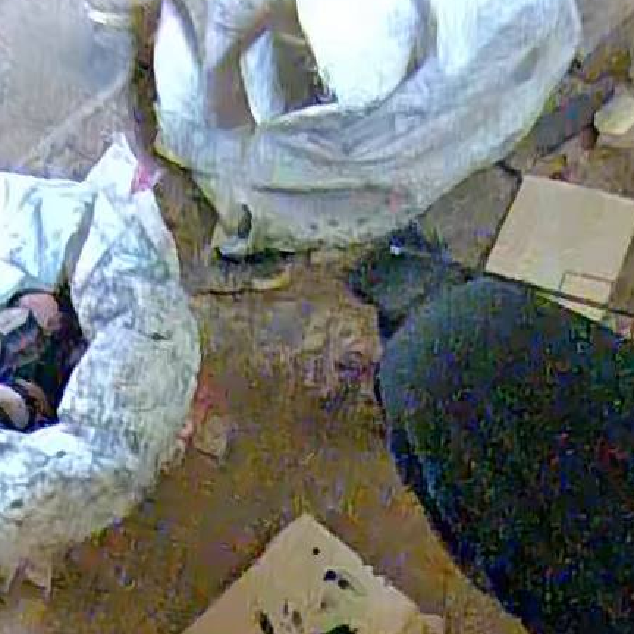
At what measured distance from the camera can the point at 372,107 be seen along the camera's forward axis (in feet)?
3.204

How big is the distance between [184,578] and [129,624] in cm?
5.6

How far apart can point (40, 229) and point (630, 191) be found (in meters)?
0.664

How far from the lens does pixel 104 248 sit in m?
0.770

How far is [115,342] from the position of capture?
72.5 cm

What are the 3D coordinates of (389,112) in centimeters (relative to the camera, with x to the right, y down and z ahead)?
(7.5, -20.8, 97.6)

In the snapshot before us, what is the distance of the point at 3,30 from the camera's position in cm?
128.6

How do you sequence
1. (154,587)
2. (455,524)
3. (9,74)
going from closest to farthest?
1. (455,524)
2. (154,587)
3. (9,74)

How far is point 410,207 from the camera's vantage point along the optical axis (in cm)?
105.4

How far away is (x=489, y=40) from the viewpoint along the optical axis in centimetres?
100.0

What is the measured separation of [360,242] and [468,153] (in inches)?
6.34

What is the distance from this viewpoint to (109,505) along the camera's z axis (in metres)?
0.694

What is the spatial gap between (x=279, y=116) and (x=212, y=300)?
0.210 meters

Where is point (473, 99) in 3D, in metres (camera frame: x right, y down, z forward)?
(0.169, -0.234, 1.029)

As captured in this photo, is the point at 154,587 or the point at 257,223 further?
the point at 257,223

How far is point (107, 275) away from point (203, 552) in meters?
0.238

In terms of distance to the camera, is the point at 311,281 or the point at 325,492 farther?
the point at 311,281

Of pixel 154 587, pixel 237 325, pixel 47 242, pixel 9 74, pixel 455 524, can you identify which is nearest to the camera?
pixel 455 524

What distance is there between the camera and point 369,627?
2.434 ft

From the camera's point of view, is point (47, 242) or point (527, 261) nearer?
point (47, 242)

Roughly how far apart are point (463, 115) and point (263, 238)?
254mm

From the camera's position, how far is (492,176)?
3.407 feet

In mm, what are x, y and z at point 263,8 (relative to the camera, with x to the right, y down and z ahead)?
(-60, -350, 1103)
